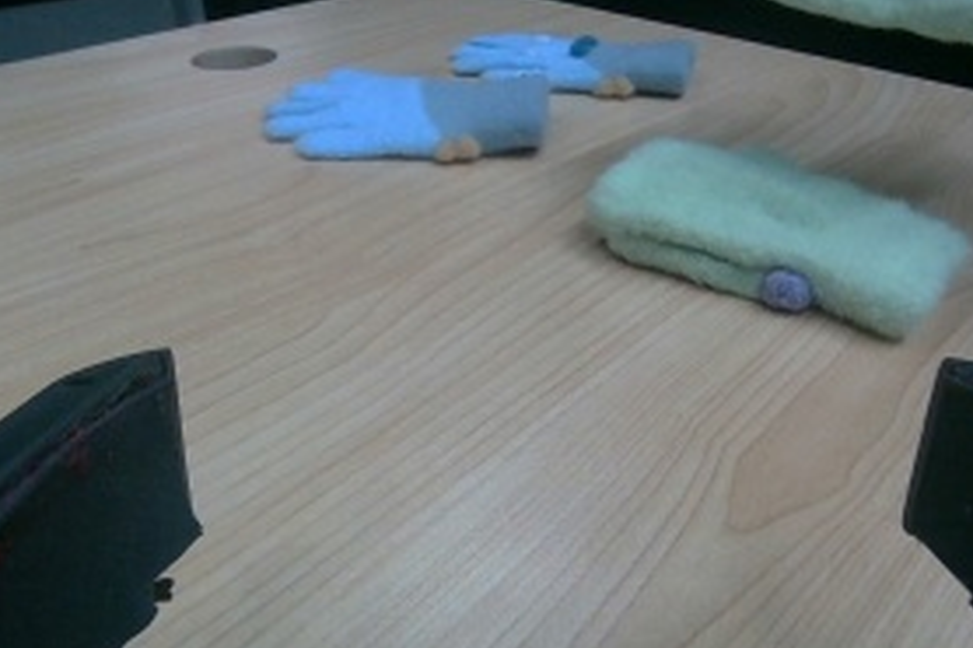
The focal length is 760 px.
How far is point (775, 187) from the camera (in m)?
0.254
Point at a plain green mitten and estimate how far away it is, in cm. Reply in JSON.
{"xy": [715, 215], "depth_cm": 24.0}
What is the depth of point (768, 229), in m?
0.236
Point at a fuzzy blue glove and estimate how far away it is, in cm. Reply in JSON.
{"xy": [355, 117], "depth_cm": 34.3}
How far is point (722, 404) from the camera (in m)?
0.199
